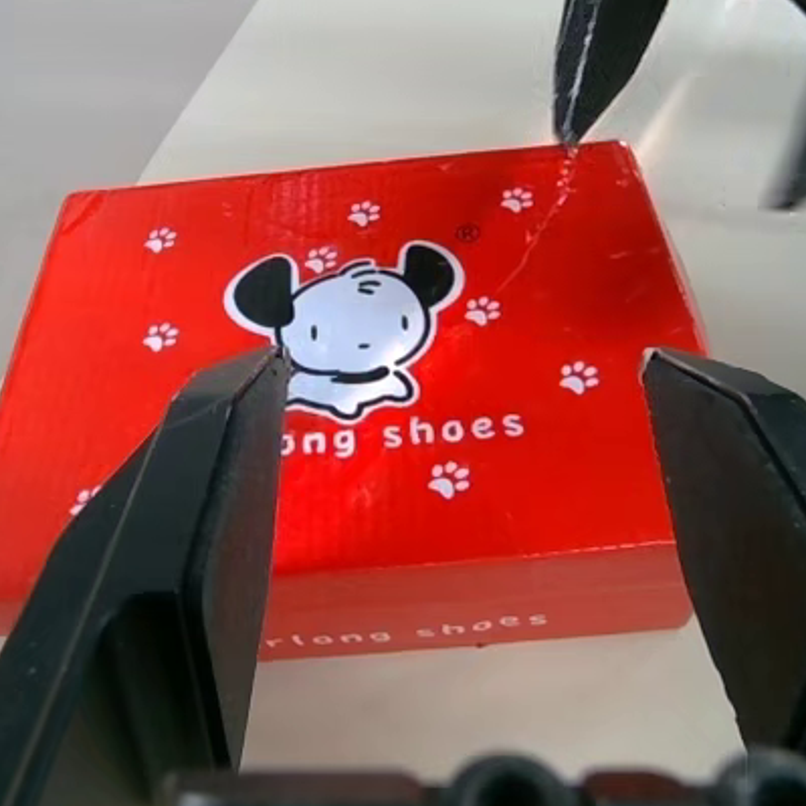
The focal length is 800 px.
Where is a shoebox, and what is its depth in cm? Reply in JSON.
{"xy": [467, 306], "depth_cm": 24.3}
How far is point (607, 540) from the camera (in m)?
0.191
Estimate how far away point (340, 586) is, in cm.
20.6
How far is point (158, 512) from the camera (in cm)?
6.7
